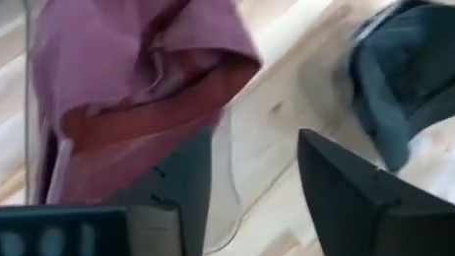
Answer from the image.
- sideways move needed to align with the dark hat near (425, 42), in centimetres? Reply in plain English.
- To line the gripper up with the dark hat near (425, 42), it needs to move 22.0 centimetres to the right.
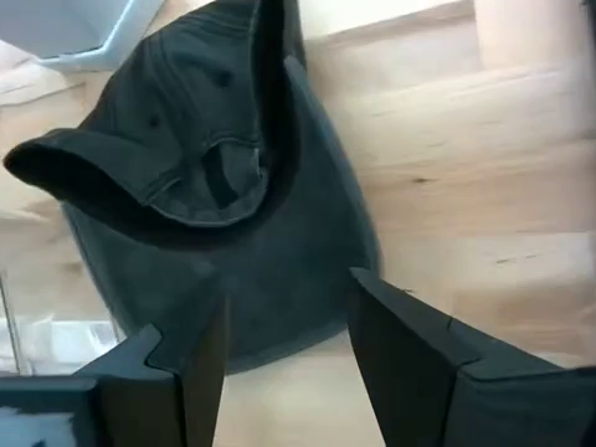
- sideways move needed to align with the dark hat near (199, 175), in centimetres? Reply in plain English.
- To line the gripper up with the dark hat near (199, 175), it needs to move 4.6 centimetres to the left.
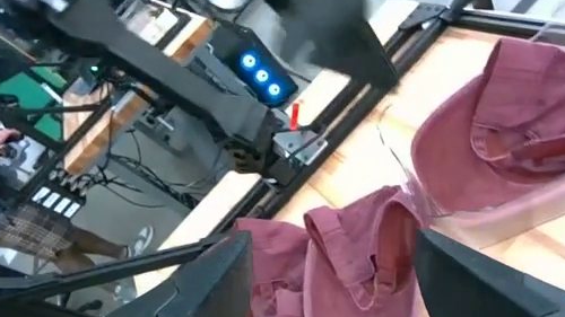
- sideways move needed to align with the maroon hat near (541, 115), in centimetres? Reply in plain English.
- To line the gripper up with the maroon hat near (541, 115), it needs to move 25.3 centimetres to the right.
